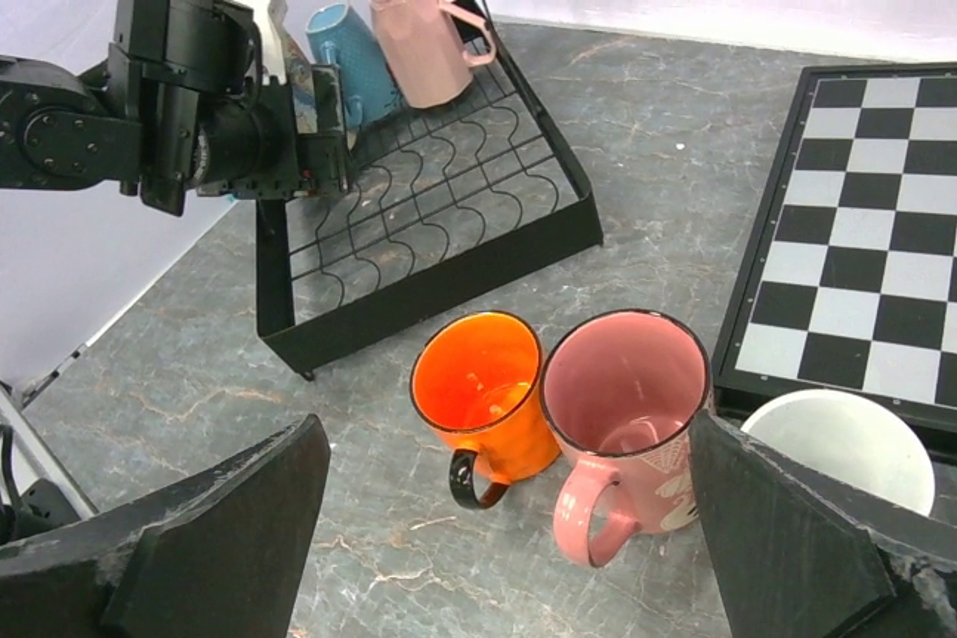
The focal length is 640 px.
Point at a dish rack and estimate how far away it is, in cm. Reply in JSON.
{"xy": [466, 207], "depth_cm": 61.6}
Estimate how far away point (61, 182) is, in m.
0.36
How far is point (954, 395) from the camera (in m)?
0.34
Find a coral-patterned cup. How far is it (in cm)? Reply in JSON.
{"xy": [627, 381], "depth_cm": 37.8}
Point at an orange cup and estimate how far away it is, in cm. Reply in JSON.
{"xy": [478, 361], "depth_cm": 44.4}
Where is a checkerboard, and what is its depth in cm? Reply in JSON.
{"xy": [874, 310], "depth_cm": 38.7}
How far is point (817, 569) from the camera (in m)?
0.09
